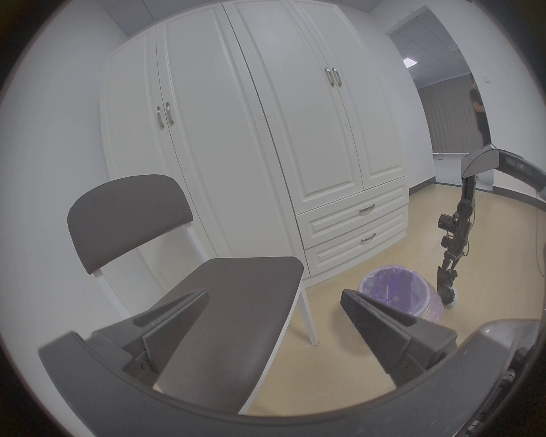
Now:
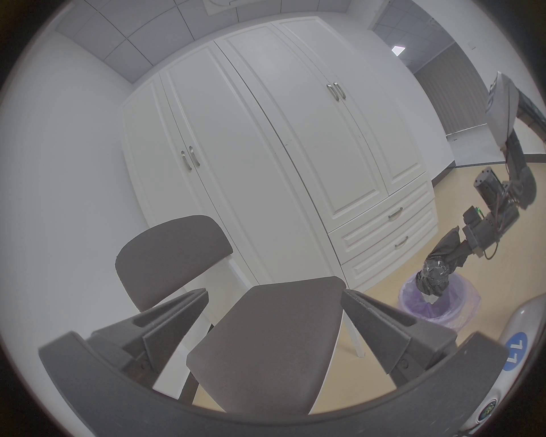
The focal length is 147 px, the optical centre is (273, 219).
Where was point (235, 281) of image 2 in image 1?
[191, 250]
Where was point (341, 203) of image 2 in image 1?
[314, 187]
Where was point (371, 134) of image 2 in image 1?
[359, 127]
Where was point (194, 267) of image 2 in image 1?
[149, 230]
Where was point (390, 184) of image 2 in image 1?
[366, 179]
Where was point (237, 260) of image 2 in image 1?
[197, 228]
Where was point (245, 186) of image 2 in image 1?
[218, 152]
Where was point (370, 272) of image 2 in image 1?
[333, 262]
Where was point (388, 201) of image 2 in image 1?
[362, 195]
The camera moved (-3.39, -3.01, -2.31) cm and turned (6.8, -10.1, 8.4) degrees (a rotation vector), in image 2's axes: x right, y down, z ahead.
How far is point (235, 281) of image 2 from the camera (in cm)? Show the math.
Same point in image 1: (191, 250)
Lens distortion: too large to triangulate
Depth by eye ≈ 67.9 cm
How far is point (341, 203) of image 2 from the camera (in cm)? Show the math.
Same point in image 1: (314, 187)
Lens distortion: small
Without the rotation = (314, 187) rotated by (-6.8, 10.1, -8.4) degrees = (338, 196)
Parallax in y = 196 − 203 = -7 px, too small to triangulate
Depth by eye ≈ 64.4 cm
